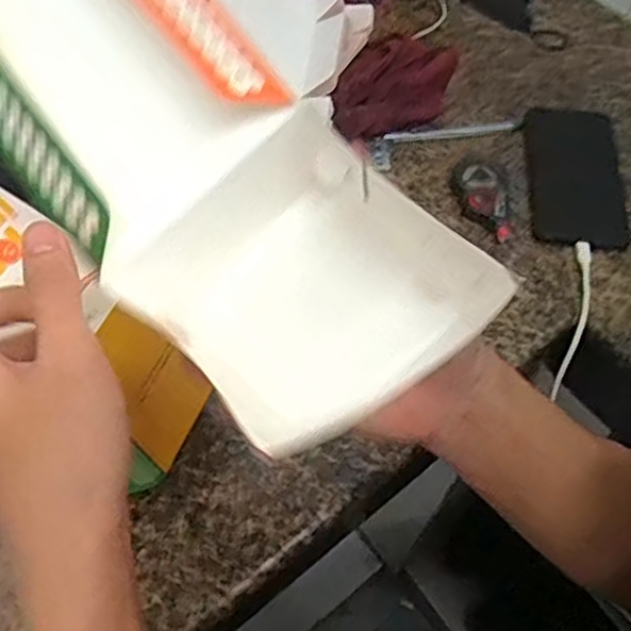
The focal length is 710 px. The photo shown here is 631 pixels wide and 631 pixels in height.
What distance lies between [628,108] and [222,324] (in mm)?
543

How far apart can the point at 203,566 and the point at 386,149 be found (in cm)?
40.8

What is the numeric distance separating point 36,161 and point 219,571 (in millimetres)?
275

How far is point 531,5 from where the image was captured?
842 mm

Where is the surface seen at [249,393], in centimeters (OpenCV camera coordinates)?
(-3.5, 4.1, 36.8)

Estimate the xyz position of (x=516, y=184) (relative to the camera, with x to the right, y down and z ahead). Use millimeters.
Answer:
(173, -114, 649)

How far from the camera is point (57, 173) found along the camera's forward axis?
0.911 ft

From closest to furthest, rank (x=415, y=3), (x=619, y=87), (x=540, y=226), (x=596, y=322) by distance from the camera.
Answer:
1. (x=596, y=322)
2. (x=540, y=226)
3. (x=619, y=87)
4. (x=415, y=3)

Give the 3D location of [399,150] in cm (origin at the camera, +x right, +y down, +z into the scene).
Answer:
(7.5, -15.1, 67.3)

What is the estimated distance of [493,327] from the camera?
567 mm

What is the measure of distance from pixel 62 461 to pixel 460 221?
475mm

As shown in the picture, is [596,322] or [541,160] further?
[541,160]

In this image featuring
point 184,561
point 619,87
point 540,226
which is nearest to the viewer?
point 184,561

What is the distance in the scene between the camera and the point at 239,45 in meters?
0.279

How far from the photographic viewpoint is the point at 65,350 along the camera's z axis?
246 mm

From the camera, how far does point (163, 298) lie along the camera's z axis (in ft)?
1.174

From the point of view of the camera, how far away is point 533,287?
1.948 ft

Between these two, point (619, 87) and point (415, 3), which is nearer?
point (619, 87)

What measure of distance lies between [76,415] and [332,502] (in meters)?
0.265

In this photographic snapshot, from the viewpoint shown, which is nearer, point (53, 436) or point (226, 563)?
point (53, 436)

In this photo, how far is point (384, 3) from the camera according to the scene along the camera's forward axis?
833 mm

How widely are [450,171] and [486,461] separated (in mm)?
368

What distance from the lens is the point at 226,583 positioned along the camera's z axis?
43.1cm
